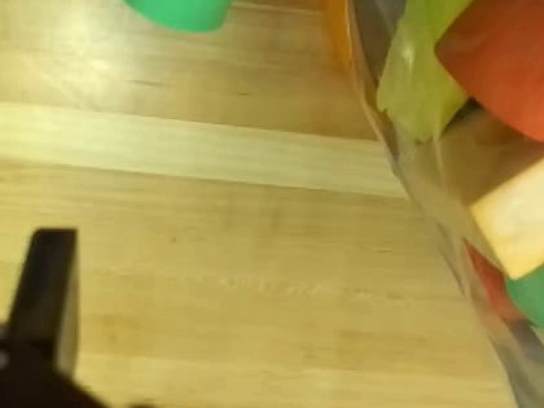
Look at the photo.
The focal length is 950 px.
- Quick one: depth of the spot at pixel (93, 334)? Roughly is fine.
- Looking through the camera, the spot at pixel (93, 334) is about 42 centimetres away.
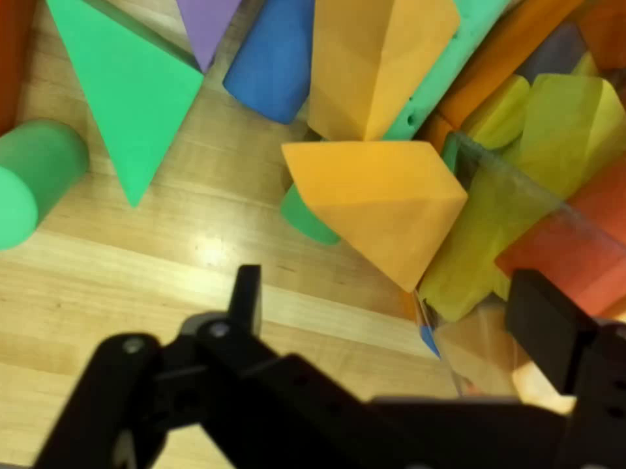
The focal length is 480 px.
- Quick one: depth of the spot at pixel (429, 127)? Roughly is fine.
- Looking through the camera, the spot at pixel (429, 127) is about 25 centimetres away.
